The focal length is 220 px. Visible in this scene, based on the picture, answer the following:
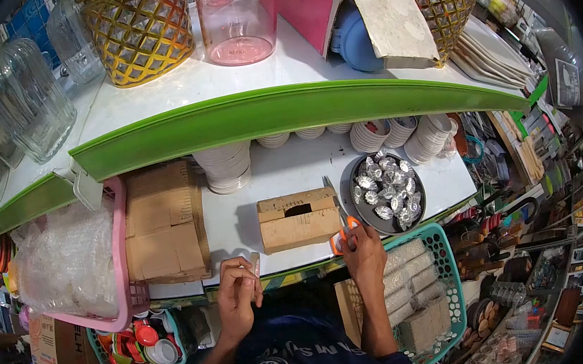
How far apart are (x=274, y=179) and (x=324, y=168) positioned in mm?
128

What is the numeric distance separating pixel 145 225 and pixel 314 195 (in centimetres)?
29.8

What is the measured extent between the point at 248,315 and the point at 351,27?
335 mm

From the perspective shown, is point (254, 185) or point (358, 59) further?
point (254, 185)

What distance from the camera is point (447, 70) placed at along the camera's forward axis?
0.205 m

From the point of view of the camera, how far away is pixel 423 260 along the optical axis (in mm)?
597

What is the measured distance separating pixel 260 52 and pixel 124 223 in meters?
0.366

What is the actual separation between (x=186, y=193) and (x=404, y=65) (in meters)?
0.364

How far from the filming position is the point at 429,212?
1.707 feet

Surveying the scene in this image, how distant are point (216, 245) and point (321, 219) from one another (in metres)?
0.239

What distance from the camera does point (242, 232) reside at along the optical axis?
1.473ft

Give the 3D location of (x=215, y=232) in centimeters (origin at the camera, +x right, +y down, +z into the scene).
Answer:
(-16.5, 11.1, 44.5)

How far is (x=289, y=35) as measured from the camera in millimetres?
188

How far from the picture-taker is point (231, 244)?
0.435 metres

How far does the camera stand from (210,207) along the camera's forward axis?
46.8 centimetres

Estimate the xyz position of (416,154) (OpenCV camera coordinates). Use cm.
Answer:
(35.0, -7.7, 52.7)

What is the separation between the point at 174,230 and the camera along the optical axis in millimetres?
314

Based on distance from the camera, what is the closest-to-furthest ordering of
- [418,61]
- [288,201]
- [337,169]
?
[418,61]
[288,201]
[337,169]

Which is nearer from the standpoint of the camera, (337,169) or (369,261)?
(369,261)

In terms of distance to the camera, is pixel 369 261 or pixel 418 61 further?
pixel 369 261

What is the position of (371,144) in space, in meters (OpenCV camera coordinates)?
(0.201, -0.095, 0.513)

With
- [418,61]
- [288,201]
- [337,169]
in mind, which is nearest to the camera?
[418,61]

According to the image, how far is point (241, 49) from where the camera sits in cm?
16.9
